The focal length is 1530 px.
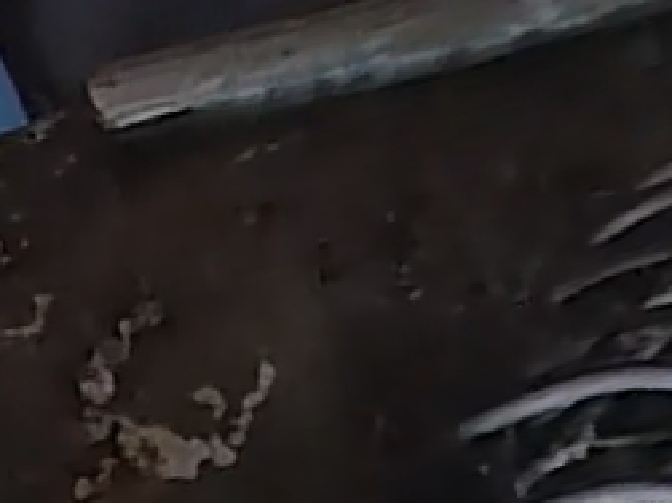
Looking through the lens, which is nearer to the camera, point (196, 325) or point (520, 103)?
point (196, 325)

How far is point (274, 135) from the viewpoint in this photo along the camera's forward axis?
0.409m

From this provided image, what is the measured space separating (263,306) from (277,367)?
17mm

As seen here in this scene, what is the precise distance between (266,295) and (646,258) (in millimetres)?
109

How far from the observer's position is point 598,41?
433mm

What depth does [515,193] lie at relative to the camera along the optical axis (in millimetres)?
413

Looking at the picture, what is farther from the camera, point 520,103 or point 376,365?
point 520,103

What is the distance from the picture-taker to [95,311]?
1.241 feet

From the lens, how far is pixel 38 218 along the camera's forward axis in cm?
38.7

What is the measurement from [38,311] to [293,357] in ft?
0.211

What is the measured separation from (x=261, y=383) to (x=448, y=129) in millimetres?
93

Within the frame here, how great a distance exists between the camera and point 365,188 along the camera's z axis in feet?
1.335

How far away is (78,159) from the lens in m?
0.393

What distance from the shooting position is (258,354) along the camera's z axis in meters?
0.380

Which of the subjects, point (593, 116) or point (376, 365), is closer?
point (376, 365)

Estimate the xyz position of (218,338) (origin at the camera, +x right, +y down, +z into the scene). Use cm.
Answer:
(-2.9, 2.2, 37.9)

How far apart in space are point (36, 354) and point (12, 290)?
0.018 metres

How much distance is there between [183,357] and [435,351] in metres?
0.063

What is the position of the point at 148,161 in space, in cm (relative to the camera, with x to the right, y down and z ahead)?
(-4.9, -2.3, 39.8)

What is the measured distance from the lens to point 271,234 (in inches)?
15.57

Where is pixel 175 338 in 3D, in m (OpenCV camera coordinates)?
(-0.040, 0.021, 0.377)
